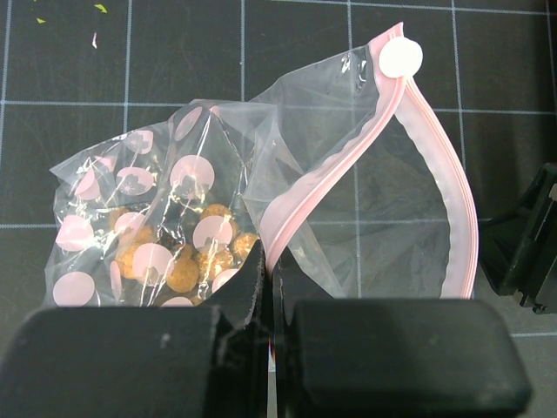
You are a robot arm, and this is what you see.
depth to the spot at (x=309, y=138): 0.348 m
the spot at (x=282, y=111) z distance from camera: 0.338 m
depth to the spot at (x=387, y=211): 0.317 m
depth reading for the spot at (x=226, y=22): 0.321 m
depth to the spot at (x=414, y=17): 0.340 m
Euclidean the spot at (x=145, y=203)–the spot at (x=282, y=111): 0.157 m
